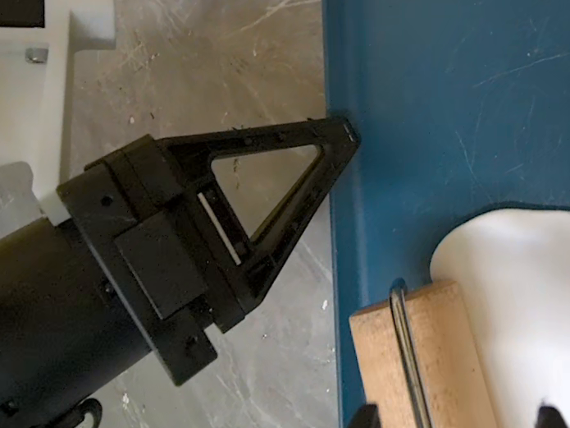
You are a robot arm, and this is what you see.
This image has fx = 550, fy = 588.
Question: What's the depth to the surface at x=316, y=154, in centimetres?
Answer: 26.7 centimetres

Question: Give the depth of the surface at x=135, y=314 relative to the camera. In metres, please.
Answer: 0.186 metres

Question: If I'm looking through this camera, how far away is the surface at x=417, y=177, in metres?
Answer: 0.223 metres

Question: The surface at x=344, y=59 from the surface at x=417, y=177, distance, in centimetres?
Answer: 6.3 centimetres

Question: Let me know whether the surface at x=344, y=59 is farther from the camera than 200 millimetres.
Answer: Yes

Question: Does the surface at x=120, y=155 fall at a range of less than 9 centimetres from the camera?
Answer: No

